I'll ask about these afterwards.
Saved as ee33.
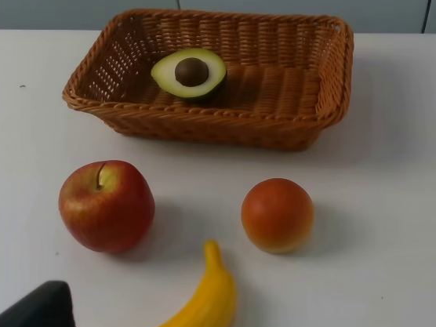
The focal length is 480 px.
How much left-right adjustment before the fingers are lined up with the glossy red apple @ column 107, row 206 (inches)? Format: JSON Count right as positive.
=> {"right_in": -4.2}
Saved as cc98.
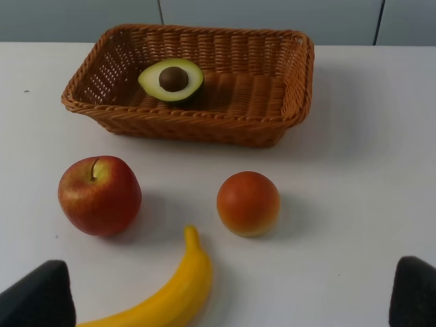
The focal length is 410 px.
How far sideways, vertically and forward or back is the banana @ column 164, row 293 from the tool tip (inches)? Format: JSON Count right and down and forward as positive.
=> {"right_in": -1.7, "down_in": 6.6, "forward_in": 7.5}
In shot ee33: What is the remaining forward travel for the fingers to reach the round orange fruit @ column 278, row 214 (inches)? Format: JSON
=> {"estimate_in": 10.1}
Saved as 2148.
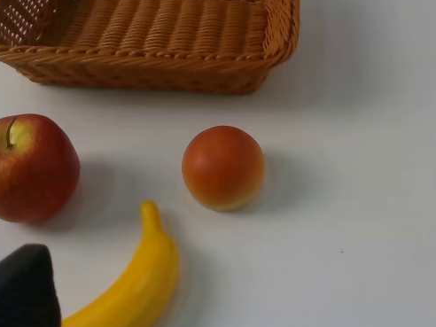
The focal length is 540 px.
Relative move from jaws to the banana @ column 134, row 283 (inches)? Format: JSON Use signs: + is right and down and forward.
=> {"right_in": -2.8, "down_in": 6.4, "forward_in": 7.5}
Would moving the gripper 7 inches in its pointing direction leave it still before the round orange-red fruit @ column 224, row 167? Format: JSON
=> {"estimate": true}
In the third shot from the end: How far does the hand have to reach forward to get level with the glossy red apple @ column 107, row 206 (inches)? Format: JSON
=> {"estimate_in": 10.1}
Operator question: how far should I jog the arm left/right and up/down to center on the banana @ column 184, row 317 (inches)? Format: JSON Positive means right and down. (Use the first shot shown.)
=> {"right_in": -1.6, "down_in": 6.6}
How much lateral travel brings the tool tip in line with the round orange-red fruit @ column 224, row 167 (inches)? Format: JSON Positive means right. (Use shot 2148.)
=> {"right_in": -0.5}
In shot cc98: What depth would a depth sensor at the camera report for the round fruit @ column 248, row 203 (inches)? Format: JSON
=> {"estimate_in": 15.9}
